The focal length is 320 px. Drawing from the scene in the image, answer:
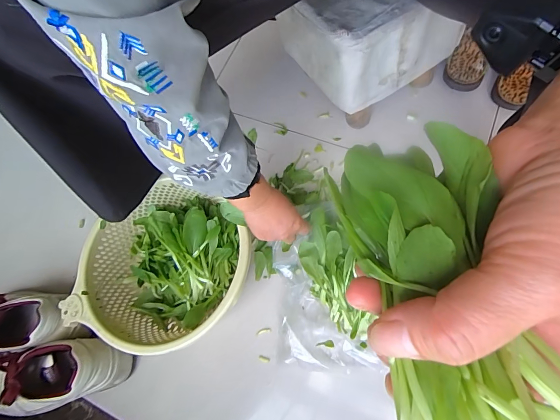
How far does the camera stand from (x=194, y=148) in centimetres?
32.9

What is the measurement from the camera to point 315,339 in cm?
52.7

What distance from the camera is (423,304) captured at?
0.102m

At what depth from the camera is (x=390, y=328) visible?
0.355 feet

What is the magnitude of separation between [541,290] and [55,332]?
71.5 cm

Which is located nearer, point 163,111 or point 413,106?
point 163,111

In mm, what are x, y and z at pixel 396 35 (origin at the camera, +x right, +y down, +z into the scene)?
(163, -243, 416)

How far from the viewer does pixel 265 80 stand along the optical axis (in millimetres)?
725

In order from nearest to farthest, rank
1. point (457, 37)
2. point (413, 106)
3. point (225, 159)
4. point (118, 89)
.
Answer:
1. point (118, 89)
2. point (225, 159)
3. point (457, 37)
4. point (413, 106)

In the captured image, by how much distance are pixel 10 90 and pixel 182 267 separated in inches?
13.71

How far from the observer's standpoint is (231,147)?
346 mm

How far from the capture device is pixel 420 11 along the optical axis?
0.392 metres

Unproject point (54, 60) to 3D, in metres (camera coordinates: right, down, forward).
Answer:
(-0.207, -0.140, 0.315)

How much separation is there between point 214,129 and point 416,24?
318mm

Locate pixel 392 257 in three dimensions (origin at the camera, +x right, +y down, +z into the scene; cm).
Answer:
(4.5, 1.9, 12.3)

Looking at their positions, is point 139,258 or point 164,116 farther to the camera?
point 139,258

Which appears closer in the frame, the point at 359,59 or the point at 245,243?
the point at 359,59

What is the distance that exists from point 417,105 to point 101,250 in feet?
2.194

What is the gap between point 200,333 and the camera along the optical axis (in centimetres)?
49.5

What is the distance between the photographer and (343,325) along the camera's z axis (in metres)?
0.534

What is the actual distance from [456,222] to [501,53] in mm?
88

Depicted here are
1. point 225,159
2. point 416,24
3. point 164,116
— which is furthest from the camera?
point 416,24

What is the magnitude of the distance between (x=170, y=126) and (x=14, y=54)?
0.500ft
